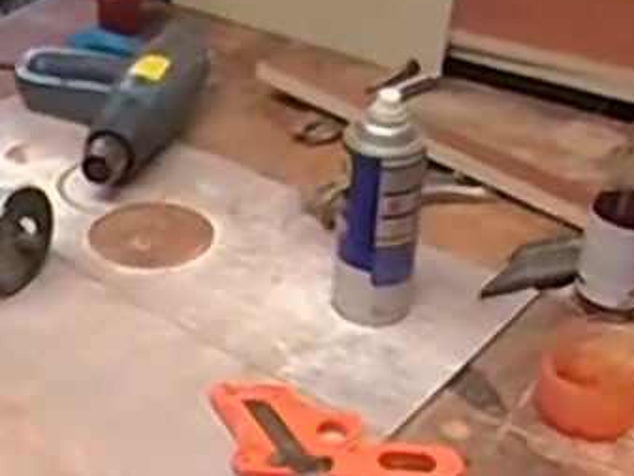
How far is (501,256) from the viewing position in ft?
3.762

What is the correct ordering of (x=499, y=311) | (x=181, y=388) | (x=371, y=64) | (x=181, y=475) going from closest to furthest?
1. (x=181, y=475)
2. (x=181, y=388)
3. (x=499, y=311)
4. (x=371, y=64)

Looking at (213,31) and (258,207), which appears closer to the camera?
(258,207)

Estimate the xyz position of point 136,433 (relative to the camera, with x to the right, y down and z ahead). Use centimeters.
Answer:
(-12.9, 14.0, 86.2)

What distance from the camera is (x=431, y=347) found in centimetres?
96.6

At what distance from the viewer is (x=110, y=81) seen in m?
1.263

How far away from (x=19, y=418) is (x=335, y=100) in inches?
21.58

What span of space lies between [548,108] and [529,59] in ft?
0.199

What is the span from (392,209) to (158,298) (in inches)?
8.60

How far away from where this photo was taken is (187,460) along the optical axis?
2.753 ft

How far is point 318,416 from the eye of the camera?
2.840 feet

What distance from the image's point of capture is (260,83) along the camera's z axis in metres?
1.350

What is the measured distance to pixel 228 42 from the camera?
148.2 cm

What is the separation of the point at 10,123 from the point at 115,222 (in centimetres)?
21.1

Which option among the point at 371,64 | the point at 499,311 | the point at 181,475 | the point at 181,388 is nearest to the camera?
the point at 181,475

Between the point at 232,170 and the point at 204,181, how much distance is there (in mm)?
32

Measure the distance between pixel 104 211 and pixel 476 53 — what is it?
1.617ft

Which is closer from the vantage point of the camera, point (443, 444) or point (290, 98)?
point (443, 444)

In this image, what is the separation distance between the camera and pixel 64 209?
1.117m

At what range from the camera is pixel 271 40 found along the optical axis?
153.0 cm

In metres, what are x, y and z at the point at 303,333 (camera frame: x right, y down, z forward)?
(-0.011, 0.078, 0.977)

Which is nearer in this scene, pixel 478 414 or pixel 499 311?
pixel 478 414

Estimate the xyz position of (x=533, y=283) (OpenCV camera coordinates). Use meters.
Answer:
(0.186, 0.039, 1.046)
